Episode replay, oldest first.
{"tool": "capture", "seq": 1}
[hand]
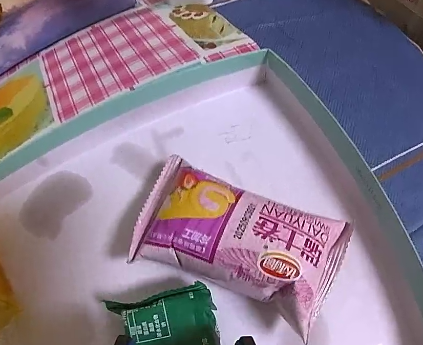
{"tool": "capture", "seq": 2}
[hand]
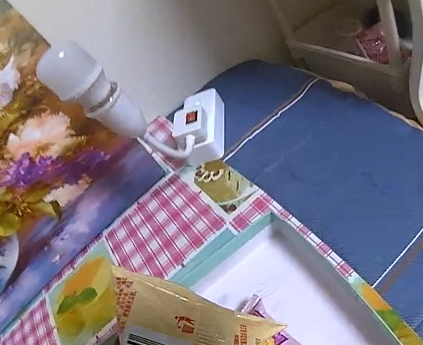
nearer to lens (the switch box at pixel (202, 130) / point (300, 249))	point (300, 249)
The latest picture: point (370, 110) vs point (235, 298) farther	point (370, 110)
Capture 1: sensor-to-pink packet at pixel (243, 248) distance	12.9 centimeters
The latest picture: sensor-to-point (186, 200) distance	35.5 centimeters
